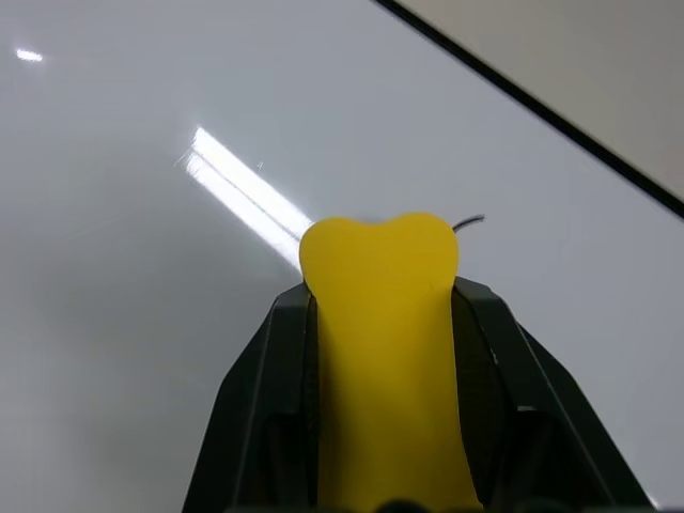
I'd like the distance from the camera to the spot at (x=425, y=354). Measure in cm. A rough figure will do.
Depth: 8 centimetres.
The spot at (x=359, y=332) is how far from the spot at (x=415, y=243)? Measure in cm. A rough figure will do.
That's roughly 2 centimetres.
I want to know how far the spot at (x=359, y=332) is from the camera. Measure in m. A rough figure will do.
Roughly 0.08 metres.
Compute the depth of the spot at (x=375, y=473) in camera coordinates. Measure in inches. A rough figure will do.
Around 3 inches.
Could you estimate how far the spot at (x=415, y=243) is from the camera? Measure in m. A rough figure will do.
It's 0.09 metres away.
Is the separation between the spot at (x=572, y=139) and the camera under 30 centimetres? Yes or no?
yes
